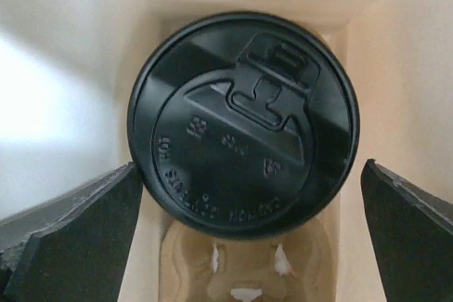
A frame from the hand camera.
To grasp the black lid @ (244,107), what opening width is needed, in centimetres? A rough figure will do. roughly 8 centimetres
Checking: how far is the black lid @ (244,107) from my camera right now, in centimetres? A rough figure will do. It's about 14 centimetres away.
